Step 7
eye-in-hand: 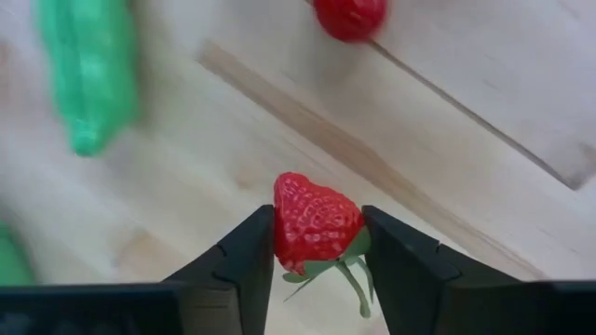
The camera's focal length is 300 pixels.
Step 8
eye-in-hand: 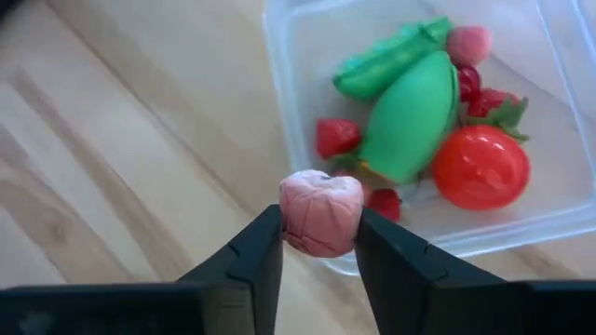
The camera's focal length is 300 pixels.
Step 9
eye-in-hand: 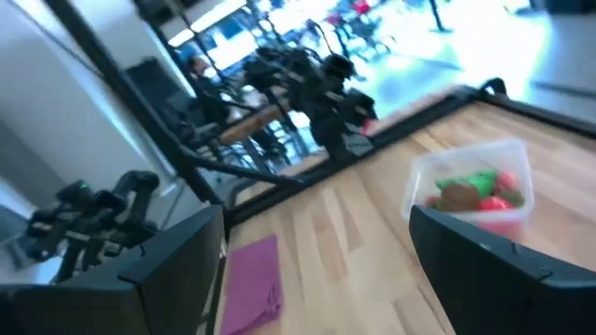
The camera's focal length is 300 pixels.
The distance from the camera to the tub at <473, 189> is 42.8 cm.
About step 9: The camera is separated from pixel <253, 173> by 82.1 cm.
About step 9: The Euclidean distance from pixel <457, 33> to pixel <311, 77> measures 422.5 cm.
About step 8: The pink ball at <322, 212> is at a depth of 9.4 cm.
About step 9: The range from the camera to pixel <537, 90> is 212.7 cm.
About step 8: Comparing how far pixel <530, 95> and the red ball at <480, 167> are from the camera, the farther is pixel <530, 95>.
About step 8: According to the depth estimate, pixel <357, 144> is 20.6 cm from the camera.
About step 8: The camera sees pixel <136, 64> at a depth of 26.4 cm.
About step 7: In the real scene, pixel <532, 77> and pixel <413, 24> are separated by 4.8 cm, point to point.
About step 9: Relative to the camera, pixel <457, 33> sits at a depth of 389.4 cm.
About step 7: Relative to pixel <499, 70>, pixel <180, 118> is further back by 2.6 cm.
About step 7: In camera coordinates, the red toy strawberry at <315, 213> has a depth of 10.3 cm.
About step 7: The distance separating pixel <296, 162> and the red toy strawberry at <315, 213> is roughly 3.6 cm.
